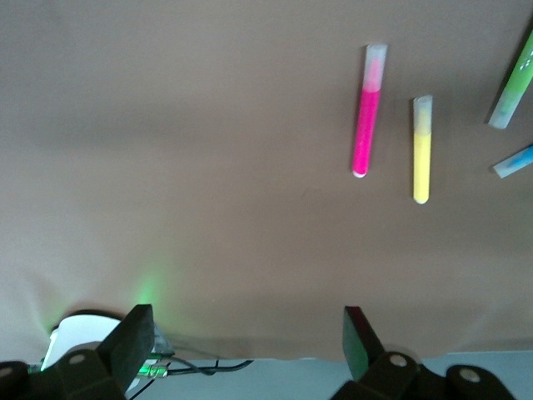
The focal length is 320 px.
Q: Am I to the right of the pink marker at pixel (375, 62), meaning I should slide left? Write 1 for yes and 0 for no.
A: 0
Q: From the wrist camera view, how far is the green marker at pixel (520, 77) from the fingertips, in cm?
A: The straight-line distance between the gripper tips and the green marker at pixel (520, 77) is 29.9 cm.
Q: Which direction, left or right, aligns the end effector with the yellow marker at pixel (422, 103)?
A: With the gripper as reference, the yellow marker at pixel (422, 103) sits to the right.
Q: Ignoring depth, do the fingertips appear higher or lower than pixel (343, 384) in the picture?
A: In the picture, the fingertips appear higher than pixel (343, 384).
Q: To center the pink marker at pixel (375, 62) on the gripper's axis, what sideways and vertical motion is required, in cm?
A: Aligning the claw with the pink marker at pixel (375, 62) in gripper coordinates takes 9.8 cm right and 16.9 cm up.
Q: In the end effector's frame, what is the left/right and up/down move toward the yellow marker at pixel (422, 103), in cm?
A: To line the gripper up with the yellow marker at pixel (422, 103) in its own frame, it should move 15.0 cm right and 14.1 cm up.
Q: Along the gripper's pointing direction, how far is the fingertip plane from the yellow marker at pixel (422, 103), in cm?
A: The gripper's remaining advance to be level with the yellow marker at pixel (422, 103) is 14.0 cm.
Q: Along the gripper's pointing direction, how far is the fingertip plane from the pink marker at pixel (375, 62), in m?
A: The approach-axis offset between the TCP and the pink marker at pixel (375, 62) is 0.116 m.
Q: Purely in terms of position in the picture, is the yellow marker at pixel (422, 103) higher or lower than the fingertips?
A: In the picture, the yellow marker at pixel (422, 103) appears higher than the fingertips.
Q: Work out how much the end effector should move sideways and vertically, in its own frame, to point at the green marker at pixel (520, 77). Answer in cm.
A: Aligning the claw with the green marker at pixel (520, 77) in the gripper's frame takes 22.3 cm right and 15.9 cm up.
